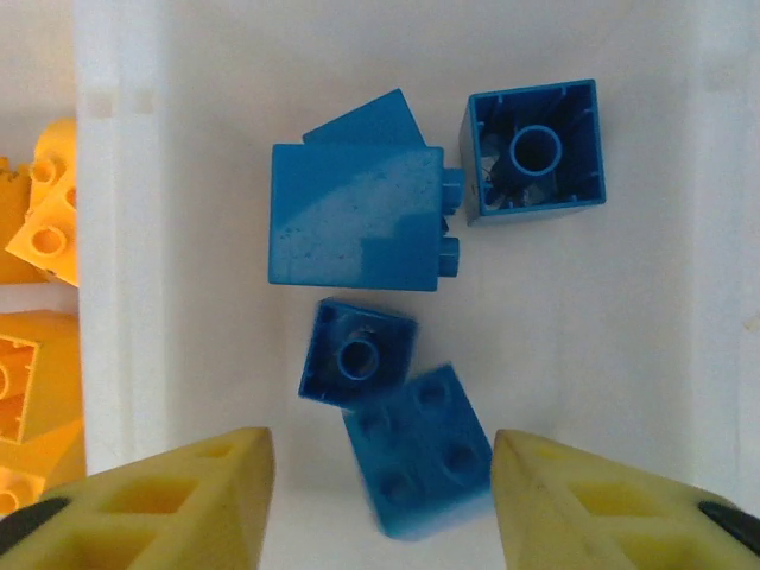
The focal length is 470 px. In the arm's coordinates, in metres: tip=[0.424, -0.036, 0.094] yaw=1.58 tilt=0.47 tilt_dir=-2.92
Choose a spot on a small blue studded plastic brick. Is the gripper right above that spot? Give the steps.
Small blue studded plastic brick: pixel (362, 347)
Where the gripper would land: (397, 402)
Offset right in the image ≈ -0.011 m
Offset up in the image ≈ 0.013 m
Image right, in the arm's axes = (cos(yaw), sin(yaw)) = (cos(1.58), sin(1.58)) = (-0.009, 1.000)
Image up, in the arm's axes = (-sin(yaw), cos(yaw)) = (-1.000, -0.009)
Move = offset right × image right + offset up × image up = -0.011 × (-0.009, 1.000) + 0.013 × (-1.000, -0.009) = (-0.013, -0.011) m
New position = tip + move = (0.424, -0.036) + (-0.013, -0.011) = (0.411, -0.047) m
Distance to move = √((-0.013)² + (-0.011)²) = 0.017 m
Lined up (within 0.02 m)? 0.017 < 0.02, so yes
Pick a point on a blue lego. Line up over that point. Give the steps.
Blue lego: pixel (529, 139)
Where the gripper would land: (397, 402)
Offset right in the image ≈ 0.035 m
Offset up in the image ≈ 0.072 m
Image right, in the arm's axes = (cos(yaw), sin(yaw)) = (cos(1.58), sin(1.58)) = (-0.009, 1.000)
Image up, in the arm's axes = (-sin(yaw), cos(yaw)) = (-1.000, -0.009)
Move = offset right × image right + offset up × image up = 0.035 × (-0.009, 1.000) + 0.072 × (-1.000, -0.009) = (-0.072, 0.034) m
New position = tip + move = (0.424, -0.036) + (-0.072, 0.034) = (0.352, -0.002) m
Distance to move = √((-0.072)² + 0.034²) = 0.080 m
Lined up to begin with (within 0.02 m)? 0.080 ≥ 0.02, so no
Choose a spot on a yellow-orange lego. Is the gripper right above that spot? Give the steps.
Yellow-orange lego: pixel (40, 371)
Where the gripper would land: (397, 402)
Offset right in the image ≈ -0.107 m
Offset up in the image ≈ 0.006 m
Image right, in the arm's axes = (cos(yaw), sin(yaw)) = (cos(1.58), sin(1.58)) = (-0.009, 1.000)
Image up, in the arm's axes = (-sin(yaw), cos(yaw)) = (-1.000, -0.009)
Move = offset right × image right + offset up × image up = -0.107 × (-0.009, 1.000) + 0.006 × (-1.000, -0.009) = (-0.005, -0.107) m
New position = tip + move = (0.424, -0.036) + (-0.005, -0.107) = (0.419, -0.143) m
Distance to move = √((-0.005)² + (-0.107)²) = 0.107 m
Lined up (within 0.02 m)? 0.107 ≥ 0.02, so no
